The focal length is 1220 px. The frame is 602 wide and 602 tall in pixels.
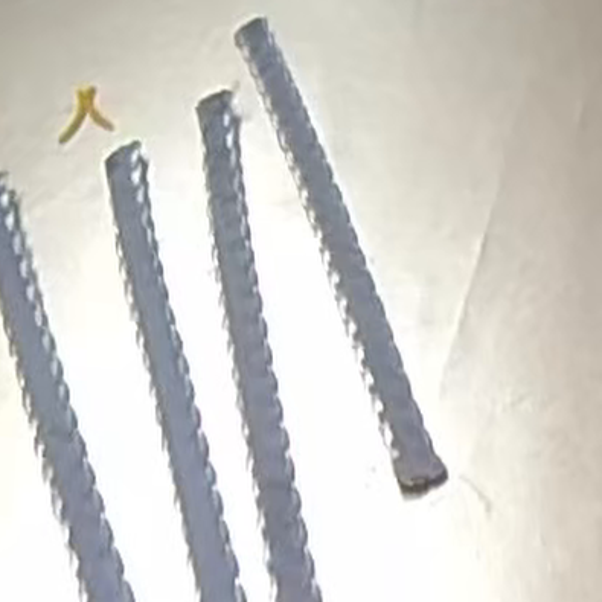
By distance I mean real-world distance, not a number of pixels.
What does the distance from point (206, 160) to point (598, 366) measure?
147mm

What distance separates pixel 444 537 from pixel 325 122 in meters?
0.150

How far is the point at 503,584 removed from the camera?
311 mm

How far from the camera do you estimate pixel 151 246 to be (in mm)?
387

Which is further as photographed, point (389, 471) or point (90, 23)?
point (90, 23)

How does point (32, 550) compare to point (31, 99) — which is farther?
point (31, 99)

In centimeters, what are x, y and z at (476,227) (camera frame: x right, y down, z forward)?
(5.5, -2.3, 37.6)

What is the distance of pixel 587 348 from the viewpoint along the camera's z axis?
0.344m

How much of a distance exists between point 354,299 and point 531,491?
78mm

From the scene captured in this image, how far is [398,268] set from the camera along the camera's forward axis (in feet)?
1.209

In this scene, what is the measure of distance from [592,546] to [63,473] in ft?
0.469

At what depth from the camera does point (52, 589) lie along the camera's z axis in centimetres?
32.8

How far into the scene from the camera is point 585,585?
307 mm

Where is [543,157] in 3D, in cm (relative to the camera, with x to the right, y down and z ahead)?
(7.9, -4.6, 38.9)

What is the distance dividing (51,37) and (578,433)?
0.247 meters

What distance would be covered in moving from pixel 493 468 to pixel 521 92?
13.9cm

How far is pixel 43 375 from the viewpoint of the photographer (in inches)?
14.40

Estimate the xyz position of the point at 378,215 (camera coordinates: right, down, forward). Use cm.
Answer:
(2.5, -2.7, 38.2)

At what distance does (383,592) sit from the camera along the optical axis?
0.316m

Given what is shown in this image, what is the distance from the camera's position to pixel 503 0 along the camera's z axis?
432 mm
